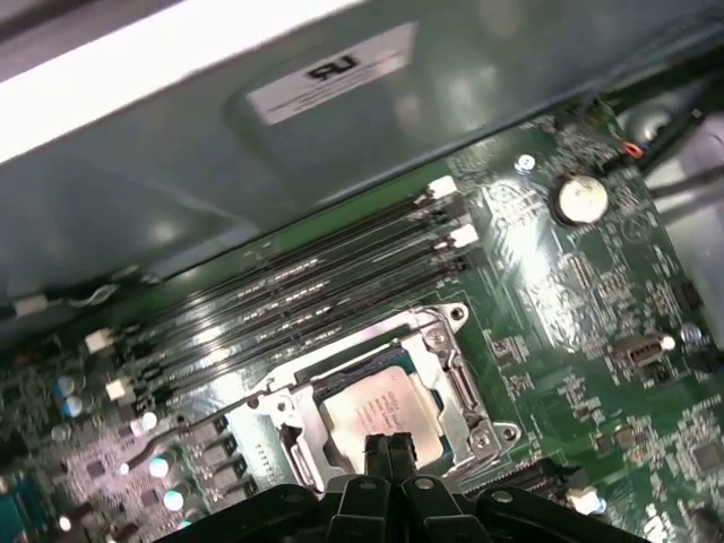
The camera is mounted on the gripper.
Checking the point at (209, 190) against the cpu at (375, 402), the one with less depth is the point at (209, 190).
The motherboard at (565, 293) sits 19.1 centimetres from the camera.
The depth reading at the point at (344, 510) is 9.2 centimetres.
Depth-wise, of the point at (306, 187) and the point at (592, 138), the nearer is the point at (306, 187).
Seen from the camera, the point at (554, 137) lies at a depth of 19.1 centimetres.
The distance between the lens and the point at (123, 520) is 19.4 centimetres.
